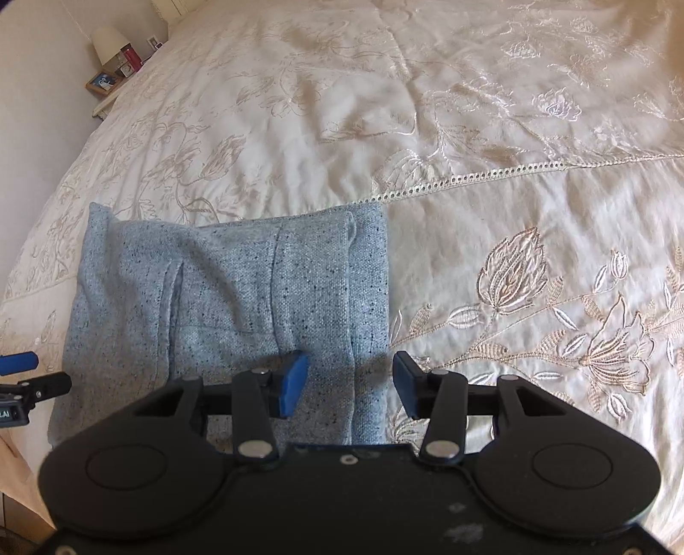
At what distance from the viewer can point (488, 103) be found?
24.8cm

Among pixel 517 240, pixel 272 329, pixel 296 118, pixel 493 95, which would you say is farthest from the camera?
pixel 296 118

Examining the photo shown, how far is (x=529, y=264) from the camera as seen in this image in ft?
0.58

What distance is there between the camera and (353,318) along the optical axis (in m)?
0.15

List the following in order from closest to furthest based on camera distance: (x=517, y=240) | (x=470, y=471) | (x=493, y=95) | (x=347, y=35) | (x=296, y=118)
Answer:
(x=470, y=471) → (x=517, y=240) → (x=493, y=95) → (x=296, y=118) → (x=347, y=35)

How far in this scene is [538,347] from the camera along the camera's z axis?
155 mm

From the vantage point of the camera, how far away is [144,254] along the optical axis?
0.17 metres

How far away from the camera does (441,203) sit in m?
0.22

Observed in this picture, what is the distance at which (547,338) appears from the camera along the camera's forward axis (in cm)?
15.5

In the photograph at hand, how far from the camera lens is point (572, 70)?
0.797ft

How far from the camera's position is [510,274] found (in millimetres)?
178

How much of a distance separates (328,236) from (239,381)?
3.57 inches

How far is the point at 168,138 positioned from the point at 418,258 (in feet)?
1.42

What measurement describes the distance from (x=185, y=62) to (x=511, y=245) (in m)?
0.91

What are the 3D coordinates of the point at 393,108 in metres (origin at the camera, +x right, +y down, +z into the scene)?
(0.041, -0.167, 0.274)

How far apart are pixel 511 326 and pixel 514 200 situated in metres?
0.10

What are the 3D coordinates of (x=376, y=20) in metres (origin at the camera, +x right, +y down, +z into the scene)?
(0.043, -0.428, 0.392)

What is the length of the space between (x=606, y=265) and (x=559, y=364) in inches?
3.02

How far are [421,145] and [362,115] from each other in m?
0.08

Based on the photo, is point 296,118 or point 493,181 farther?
point 296,118

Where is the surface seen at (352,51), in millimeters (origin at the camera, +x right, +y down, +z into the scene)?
(2, -312, 351)

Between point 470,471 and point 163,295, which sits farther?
point 163,295
